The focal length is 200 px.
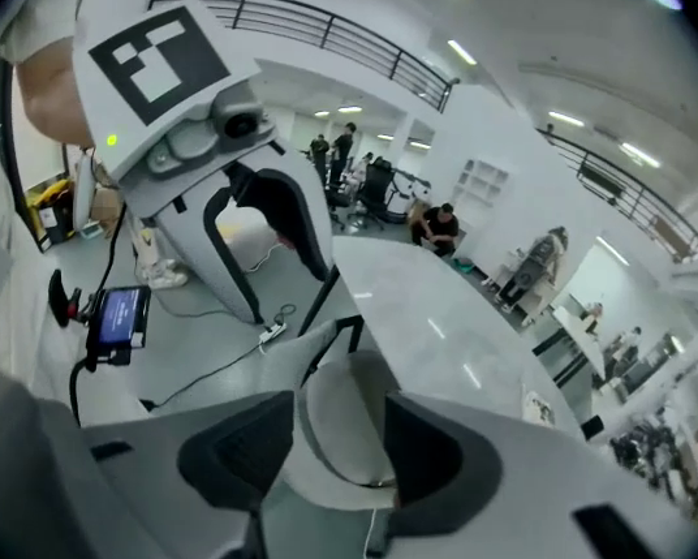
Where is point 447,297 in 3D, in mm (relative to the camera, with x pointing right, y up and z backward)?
(378, -66, -713)

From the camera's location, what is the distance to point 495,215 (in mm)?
3029

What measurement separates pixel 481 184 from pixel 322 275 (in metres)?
4.26

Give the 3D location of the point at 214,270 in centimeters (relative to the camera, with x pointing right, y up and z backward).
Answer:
(-7.7, 0.6, -9.9)

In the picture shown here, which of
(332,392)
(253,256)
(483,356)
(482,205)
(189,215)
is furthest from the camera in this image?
(482,205)

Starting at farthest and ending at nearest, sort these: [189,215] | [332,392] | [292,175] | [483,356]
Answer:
[332,392] > [483,356] > [292,175] > [189,215]

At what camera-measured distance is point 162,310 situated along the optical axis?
0.96 meters

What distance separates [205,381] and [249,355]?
0.950ft

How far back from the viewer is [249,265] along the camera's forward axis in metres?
1.55

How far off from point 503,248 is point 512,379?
3.50m

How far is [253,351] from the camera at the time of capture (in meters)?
1.05

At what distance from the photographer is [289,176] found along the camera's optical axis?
120mm

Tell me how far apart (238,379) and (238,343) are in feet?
0.76

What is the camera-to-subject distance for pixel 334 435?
493mm

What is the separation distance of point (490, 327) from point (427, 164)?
4.46 m

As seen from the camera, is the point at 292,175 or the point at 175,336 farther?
the point at 175,336

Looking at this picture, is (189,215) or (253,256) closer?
(189,215)

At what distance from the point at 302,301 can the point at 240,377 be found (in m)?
0.74

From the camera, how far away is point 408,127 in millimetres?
3491

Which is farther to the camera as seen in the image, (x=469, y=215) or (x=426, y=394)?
(x=469, y=215)

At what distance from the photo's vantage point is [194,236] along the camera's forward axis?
3.55 inches

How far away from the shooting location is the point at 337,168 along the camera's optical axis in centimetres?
313.6

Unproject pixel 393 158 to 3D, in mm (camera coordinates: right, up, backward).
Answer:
(1010, 2693, -3986)
